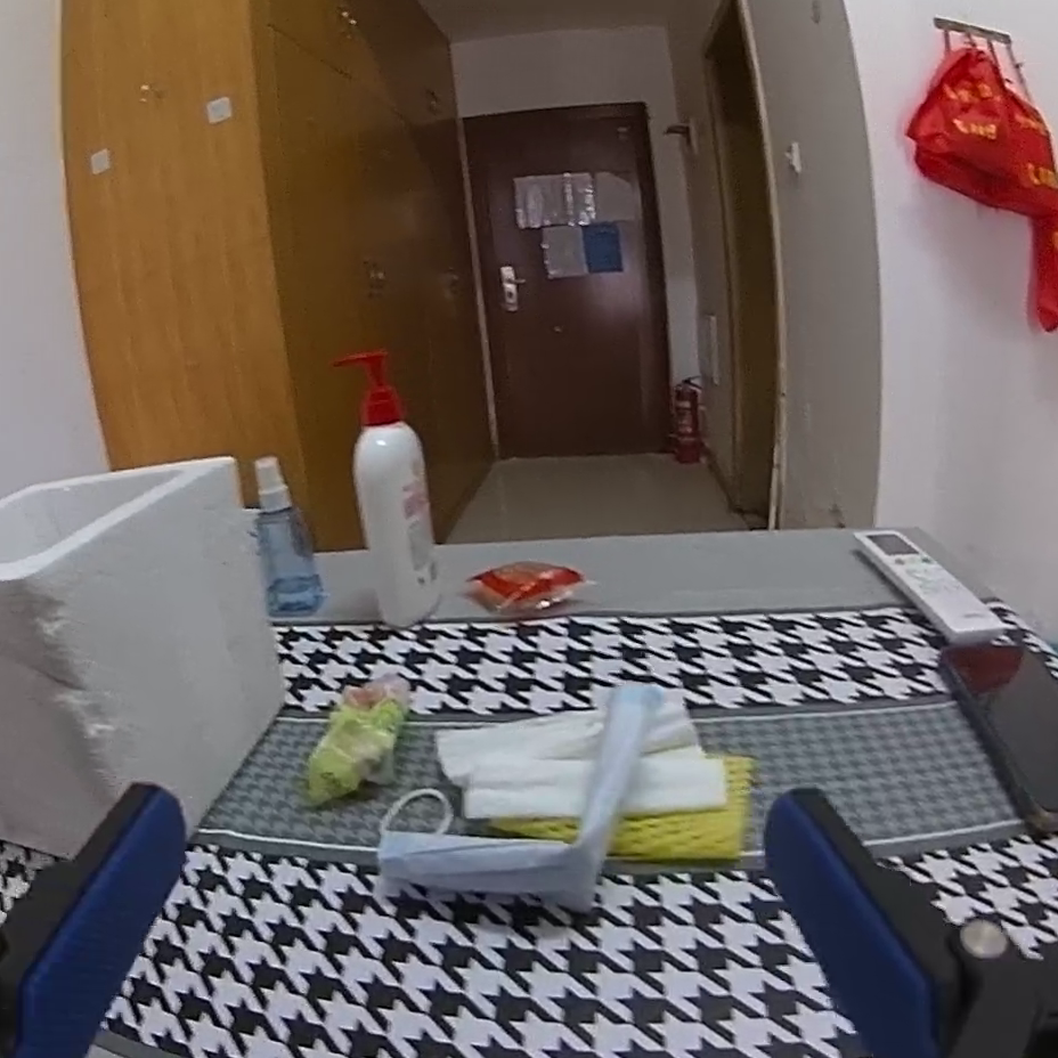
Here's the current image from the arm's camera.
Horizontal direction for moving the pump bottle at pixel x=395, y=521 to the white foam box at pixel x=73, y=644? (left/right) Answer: left
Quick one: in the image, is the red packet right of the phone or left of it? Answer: left
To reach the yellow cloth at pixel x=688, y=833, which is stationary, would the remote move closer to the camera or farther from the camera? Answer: closer
